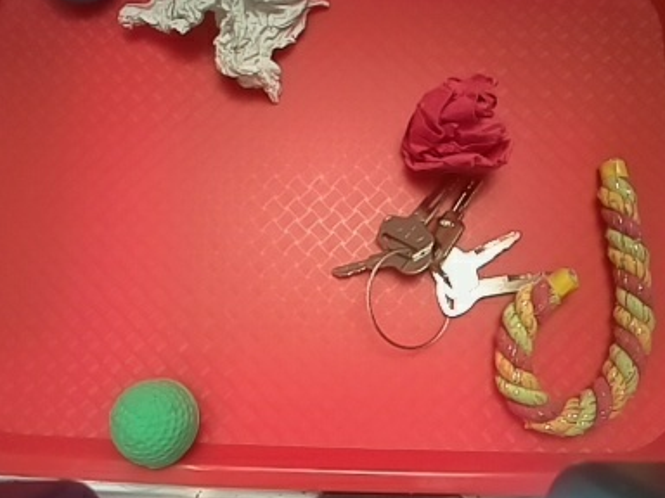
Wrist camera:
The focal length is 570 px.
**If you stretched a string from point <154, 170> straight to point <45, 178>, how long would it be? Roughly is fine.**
roughly 0.06 m

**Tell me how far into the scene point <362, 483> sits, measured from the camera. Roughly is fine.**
roughly 0.26 m

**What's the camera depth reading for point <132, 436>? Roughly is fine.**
roughly 0.24 m

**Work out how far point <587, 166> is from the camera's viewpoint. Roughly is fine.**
roughly 0.32 m

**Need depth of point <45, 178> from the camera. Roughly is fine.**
roughly 0.31 m

